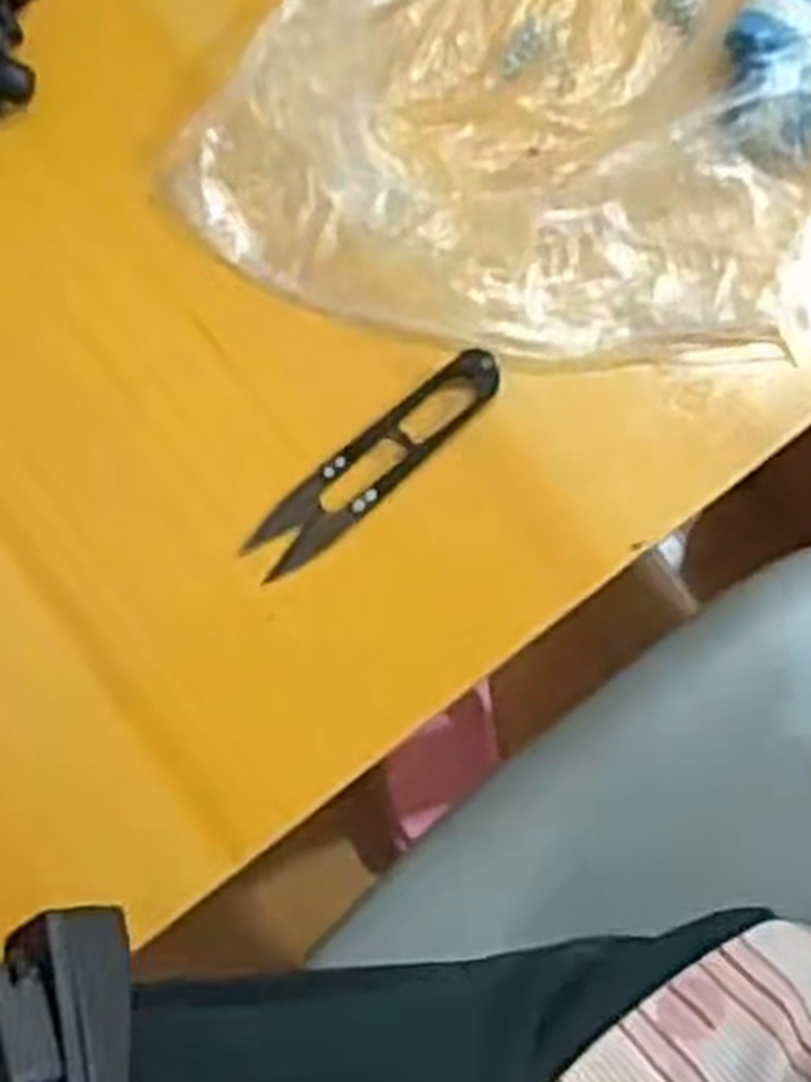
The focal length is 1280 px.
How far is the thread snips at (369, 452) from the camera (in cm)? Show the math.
Edges: (250, 556), (490, 352)
Real span ≈ 10.4 cm
Span in pixels = √((490 - 250)² + (556 - 352)²) = 315 px
Distance from the camera = focal length · real span / span in pixels = 1280 · 10.4 / 315 = 42.3 cm
